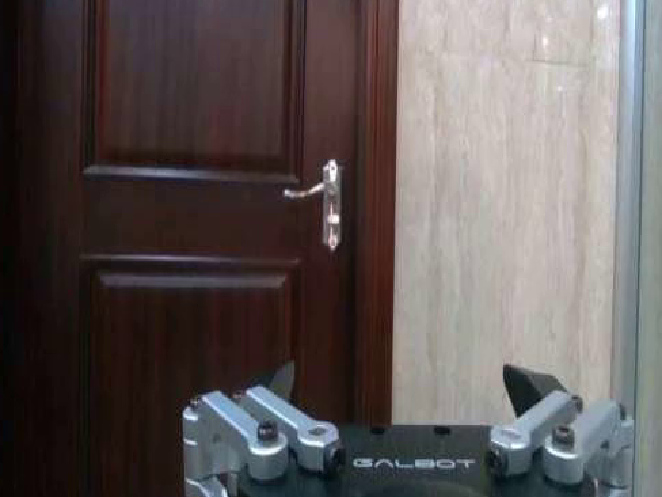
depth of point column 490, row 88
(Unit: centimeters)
90.0 cm
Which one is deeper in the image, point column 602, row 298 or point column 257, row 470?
point column 602, row 298
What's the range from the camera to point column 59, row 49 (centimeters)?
95.8 cm
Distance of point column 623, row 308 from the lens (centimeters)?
89.4 cm
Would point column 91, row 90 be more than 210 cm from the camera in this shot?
no
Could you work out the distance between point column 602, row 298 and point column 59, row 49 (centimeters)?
122.0 cm
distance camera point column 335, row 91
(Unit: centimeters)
98.1 cm
